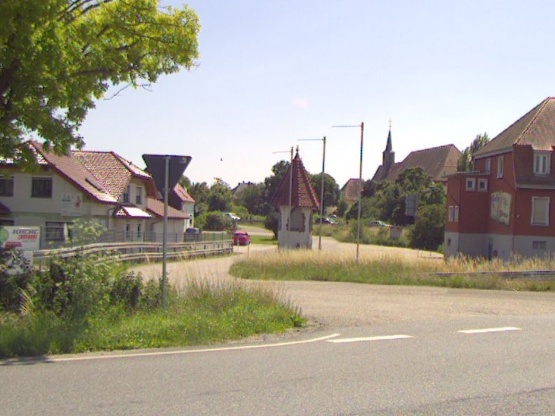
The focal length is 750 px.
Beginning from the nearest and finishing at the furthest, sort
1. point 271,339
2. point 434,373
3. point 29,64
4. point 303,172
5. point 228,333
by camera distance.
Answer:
point 434,373
point 271,339
point 228,333
point 29,64
point 303,172

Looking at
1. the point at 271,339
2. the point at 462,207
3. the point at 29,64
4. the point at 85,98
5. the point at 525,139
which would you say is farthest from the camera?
the point at 462,207

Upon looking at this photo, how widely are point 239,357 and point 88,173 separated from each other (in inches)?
1793

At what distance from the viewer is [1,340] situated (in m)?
8.64

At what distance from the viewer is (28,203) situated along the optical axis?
164 feet

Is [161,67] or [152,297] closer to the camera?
[152,297]

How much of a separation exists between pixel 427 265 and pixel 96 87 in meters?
12.9

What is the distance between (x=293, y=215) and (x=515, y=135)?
73.0 feet

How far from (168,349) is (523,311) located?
7.79m

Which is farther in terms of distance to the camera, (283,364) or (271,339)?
(271,339)

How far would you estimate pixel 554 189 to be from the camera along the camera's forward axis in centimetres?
5727

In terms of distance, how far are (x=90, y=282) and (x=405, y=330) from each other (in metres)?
4.85

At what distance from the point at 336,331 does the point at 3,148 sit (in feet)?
24.5

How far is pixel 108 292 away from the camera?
1312 centimetres

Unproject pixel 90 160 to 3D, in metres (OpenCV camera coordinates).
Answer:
(-14.30, -3.50, 56.61)

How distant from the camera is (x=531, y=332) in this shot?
36.5 ft

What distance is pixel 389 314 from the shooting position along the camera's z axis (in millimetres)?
13213

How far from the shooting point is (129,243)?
46221 millimetres

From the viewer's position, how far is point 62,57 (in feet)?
46.1

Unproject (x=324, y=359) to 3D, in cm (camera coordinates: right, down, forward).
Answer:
(53, 164, 839)

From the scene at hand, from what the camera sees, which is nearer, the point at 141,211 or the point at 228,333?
the point at 228,333

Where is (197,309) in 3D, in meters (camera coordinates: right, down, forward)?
(-1.23, 1.49, 11.30)

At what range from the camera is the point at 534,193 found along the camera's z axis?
5733 centimetres
